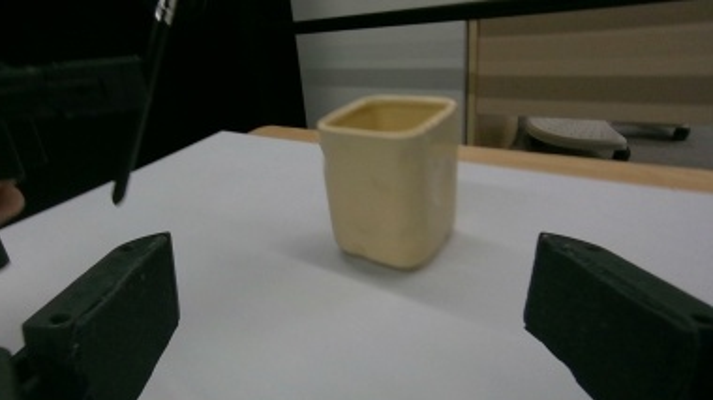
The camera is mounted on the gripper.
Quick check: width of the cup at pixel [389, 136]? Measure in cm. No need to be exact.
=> 10 centimetres.
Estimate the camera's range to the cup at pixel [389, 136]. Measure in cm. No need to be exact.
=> 25 centimetres.
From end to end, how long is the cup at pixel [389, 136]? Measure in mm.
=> 134 millimetres.
